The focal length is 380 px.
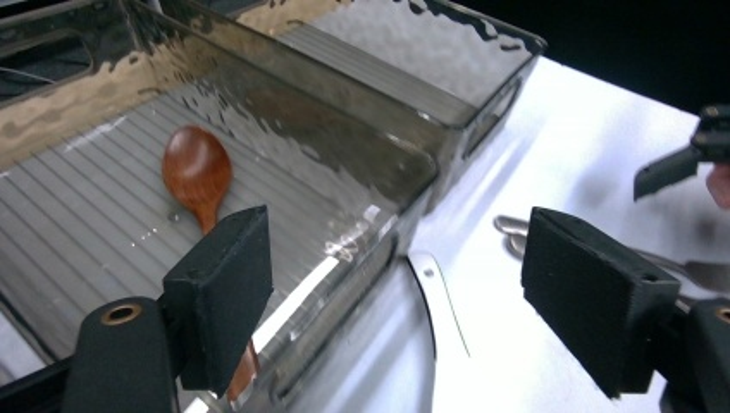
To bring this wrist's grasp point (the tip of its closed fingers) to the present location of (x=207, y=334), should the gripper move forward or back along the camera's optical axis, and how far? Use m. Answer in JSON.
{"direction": "back", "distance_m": 0.047}

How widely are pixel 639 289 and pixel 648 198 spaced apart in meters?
0.288

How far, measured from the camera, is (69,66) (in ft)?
4.580

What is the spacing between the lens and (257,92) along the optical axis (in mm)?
231

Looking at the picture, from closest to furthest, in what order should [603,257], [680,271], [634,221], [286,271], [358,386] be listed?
1. [603,257]
2. [358,386]
3. [286,271]
4. [680,271]
5. [634,221]

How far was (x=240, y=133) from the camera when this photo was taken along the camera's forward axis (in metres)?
0.276

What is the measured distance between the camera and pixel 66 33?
0.795ft

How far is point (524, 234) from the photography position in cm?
25.1

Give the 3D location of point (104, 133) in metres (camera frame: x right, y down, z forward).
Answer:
(-0.191, -0.053, 0.271)

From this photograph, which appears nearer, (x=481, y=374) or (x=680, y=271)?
(x=481, y=374)

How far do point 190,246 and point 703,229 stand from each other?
14.22 inches

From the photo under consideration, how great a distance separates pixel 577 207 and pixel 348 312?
20.2 cm

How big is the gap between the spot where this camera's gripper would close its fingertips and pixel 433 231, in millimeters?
141

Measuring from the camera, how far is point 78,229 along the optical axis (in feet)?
0.723

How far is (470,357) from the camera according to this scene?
20.0cm

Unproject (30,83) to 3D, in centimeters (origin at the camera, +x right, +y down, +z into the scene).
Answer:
(-116.8, -42.9, 129.4)

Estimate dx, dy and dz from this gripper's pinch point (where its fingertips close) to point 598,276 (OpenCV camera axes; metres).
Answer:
(0.036, 0.006, -0.042)

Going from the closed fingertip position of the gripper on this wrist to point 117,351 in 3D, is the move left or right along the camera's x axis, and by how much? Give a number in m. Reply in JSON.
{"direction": "left", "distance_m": 0.045}

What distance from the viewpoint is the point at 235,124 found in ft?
0.893

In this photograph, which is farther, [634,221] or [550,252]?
[634,221]

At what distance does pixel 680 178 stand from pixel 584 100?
157 millimetres

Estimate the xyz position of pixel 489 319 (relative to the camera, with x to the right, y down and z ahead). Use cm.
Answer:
(7.2, 6.5, 21.5)

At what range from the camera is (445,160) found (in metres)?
0.212

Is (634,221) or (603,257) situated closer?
(603,257)

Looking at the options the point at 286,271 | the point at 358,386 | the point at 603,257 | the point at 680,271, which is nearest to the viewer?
the point at 603,257

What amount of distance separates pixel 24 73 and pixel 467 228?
68.28 inches

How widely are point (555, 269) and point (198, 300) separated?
75mm
